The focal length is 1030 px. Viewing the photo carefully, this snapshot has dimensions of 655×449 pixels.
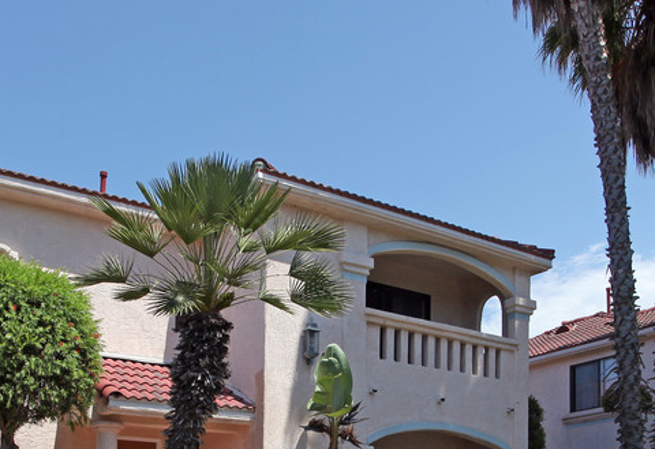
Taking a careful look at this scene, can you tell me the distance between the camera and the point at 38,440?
14.8 m

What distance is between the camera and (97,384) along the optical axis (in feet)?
46.5

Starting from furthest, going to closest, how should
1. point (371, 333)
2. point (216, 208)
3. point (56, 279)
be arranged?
point (371, 333), point (56, 279), point (216, 208)

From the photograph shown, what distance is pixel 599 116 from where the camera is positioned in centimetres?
1914

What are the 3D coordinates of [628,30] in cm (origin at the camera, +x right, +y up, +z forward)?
(594, 379, 2119)

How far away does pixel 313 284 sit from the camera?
12.4m

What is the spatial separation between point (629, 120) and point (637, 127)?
219 mm

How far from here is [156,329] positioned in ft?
55.2

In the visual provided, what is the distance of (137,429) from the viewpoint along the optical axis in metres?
15.1

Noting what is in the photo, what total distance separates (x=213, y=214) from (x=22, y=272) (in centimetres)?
342

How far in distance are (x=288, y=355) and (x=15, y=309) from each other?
4209 mm

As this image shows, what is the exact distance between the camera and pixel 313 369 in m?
15.6

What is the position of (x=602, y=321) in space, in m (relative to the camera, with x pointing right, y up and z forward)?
(7.47, -2.66, 28.24)

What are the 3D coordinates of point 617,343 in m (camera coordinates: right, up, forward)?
(5.15, -2.13, 18.43)

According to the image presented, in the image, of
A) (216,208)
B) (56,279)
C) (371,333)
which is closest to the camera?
(216,208)

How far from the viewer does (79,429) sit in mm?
15193

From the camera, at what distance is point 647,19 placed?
68.8ft

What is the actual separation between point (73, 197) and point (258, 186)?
4.68 meters

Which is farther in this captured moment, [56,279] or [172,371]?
[56,279]

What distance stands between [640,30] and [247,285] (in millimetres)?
12313

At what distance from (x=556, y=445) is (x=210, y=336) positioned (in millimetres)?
17521

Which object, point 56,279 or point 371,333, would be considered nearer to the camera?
point 56,279

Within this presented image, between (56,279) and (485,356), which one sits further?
(485,356)
